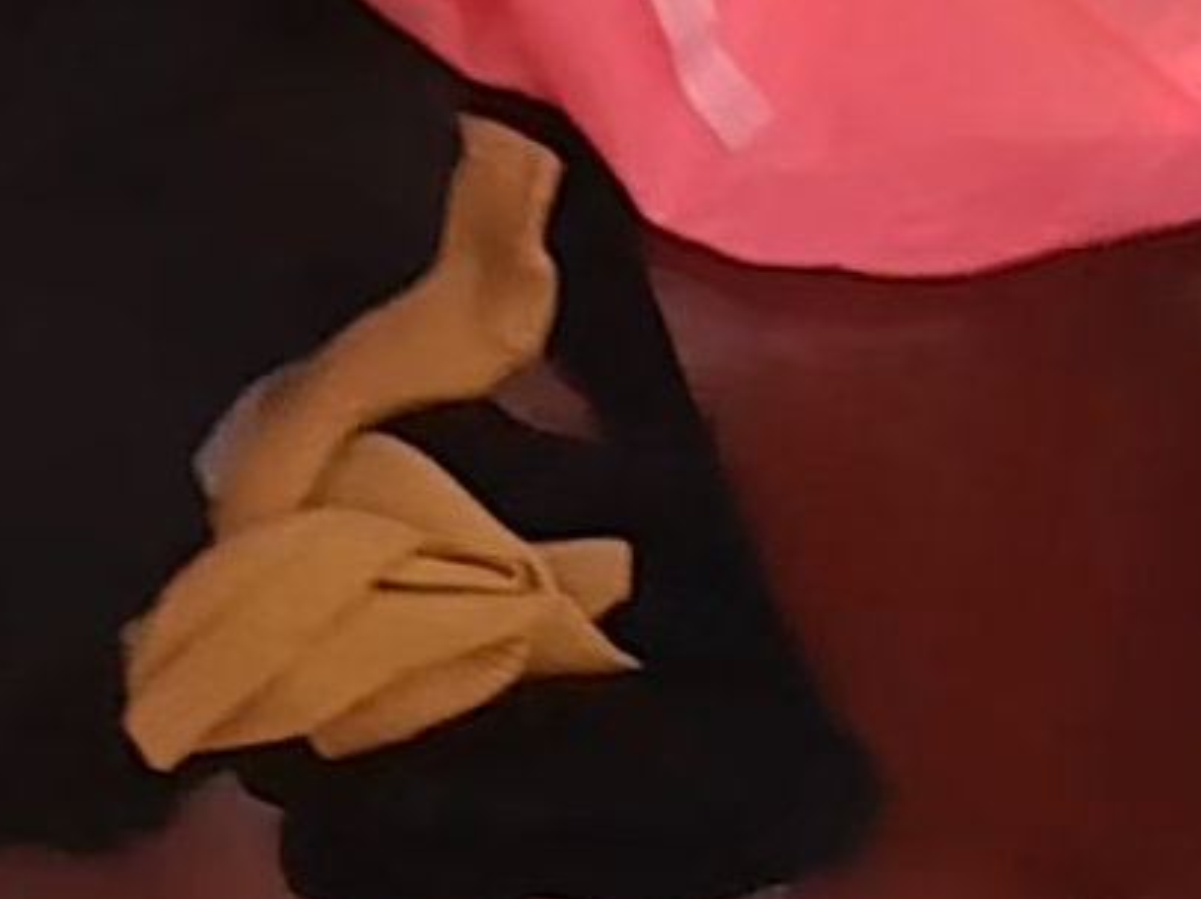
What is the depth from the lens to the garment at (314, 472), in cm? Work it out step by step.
Opposite edges: (469, 116), (465, 718)
True size across the line of sight: about 26.8 cm
Size in pixels = sqrt((469 - 465)^2 + (718 - 116)^2) = 602 px
Focal length: about 1940 px
Distance = focal length * true size / size in pixels = 1940 * 26.8 / 602 = 86.4 cm
